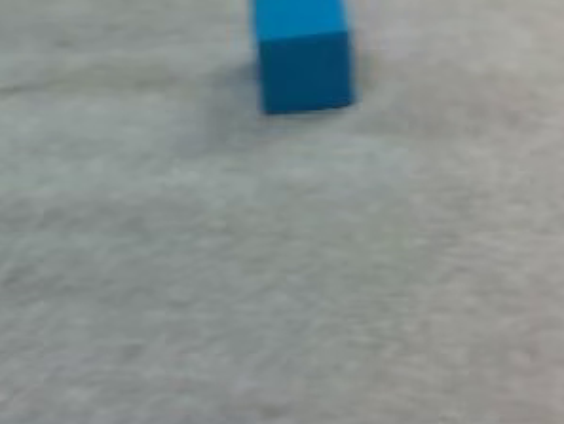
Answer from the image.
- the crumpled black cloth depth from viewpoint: not in view
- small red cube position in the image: not in frame
- depth reading for the spot at (152, 185): 19in
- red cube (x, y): no red cube in this image
